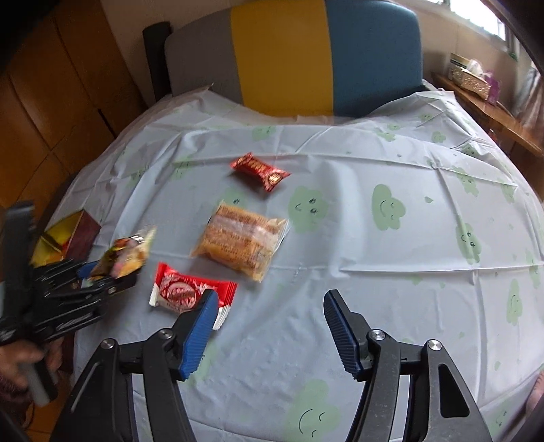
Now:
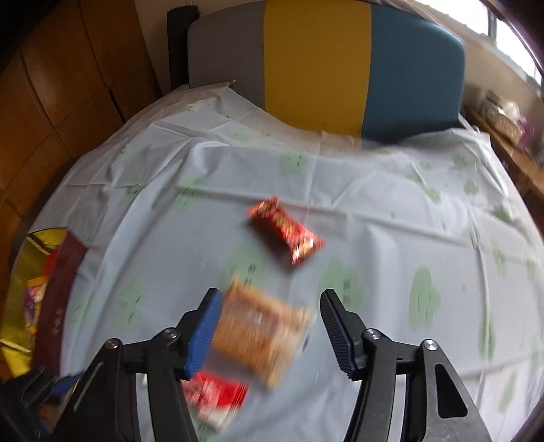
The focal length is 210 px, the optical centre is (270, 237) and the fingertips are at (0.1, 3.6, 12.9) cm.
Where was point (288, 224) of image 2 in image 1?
[260, 165]
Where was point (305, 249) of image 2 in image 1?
[275, 179]
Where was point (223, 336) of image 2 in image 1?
[213, 240]
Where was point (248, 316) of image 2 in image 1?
[232, 224]
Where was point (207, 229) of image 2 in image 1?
[200, 184]
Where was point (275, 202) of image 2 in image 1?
[250, 155]
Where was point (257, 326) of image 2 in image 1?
[240, 230]
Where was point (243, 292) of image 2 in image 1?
[229, 208]
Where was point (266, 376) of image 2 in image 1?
[251, 272]
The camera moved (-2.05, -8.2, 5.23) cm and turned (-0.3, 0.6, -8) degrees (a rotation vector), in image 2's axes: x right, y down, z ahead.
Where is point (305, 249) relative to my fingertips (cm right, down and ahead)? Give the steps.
Match in image 1: (275, 179)
Lens distortion: small
Without the rotation = (275, 179) rotated by (0.3, -0.6, 8) degrees = (281, 179)
Parallax in y = 179 − 249 = -70 px
Pixels from centre = 179 − 237 = -58 px
Depth = (focal length × move down − pixels from centre × move ahead) ÷ parallax = (210 × (-8.2) − (-58) × 5.23) ÷ (-70) = (-1722 − (-303.34)) ÷ (-70) = -1418.66 ÷ (-70) = 20.3 cm
Right of the camera = (x − centre x) × depth ÷ focal length = (305 − 270) × 20.3 ÷ 210 = 3.4 cm
Down from the camera = (y − centre y) × depth ÷ focal length = (249 − 237) × 20.3 ÷ 210 = 1.2 cm
From the fingertips = (right, down, depth) − fingertips = (3.4, 1.2, 20.3) − (0.1, 3.6, 12.9) = (3.3, -2.4, 7.4) cm
Between the fingers? no
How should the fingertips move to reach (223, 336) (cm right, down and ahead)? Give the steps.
Match in image 1: (213, 240)
Lens distortion: too large to triangulate
Depth ≈ 14.8 cm
Right of the camera ≈ -3.7 cm
Down from the camera ≈ 7.7 cm
From the fingertips = (right, down, depth) − fingertips = (-3.7, 7.7, 14.8) − (0.1, 3.6, 12.9) = (-3.8, 4.1, 1.9) cm
Between the fingers? no
